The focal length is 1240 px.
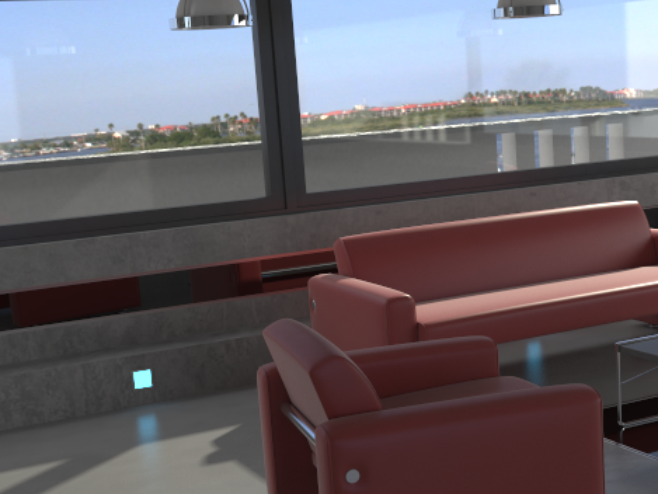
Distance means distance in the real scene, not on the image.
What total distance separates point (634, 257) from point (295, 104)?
2.43 meters

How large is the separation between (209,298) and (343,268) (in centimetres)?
96

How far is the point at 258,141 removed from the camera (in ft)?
26.3

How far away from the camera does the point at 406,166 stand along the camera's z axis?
8482 mm

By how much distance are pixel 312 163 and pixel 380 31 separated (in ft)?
3.27

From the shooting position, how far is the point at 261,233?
793 centimetres

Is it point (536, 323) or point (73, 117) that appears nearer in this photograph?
point (536, 323)

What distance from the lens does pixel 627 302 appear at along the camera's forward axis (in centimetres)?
708

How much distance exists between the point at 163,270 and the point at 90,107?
1.05 m

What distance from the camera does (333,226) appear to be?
26.7ft

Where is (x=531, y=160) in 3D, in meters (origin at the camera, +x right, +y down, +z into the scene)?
(1.45, -0.62, 8.91)

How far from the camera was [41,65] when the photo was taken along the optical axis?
7.43 meters

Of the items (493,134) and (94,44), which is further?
(493,134)

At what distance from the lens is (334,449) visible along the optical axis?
4133mm

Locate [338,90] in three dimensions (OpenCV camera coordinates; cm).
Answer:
(7, -102, 823)

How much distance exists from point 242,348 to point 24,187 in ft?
5.15

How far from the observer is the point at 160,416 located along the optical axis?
7081 mm

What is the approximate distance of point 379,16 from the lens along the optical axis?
27.2ft

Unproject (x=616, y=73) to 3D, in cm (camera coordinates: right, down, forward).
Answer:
(213, -129, 915)

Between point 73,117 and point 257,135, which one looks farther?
point 257,135

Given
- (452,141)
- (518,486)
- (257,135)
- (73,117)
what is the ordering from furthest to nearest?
(452,141), (257,135), (73,117), (518,486)

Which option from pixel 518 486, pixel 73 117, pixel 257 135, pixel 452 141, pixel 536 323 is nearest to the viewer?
pixel 518 486

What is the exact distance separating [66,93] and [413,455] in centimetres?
410
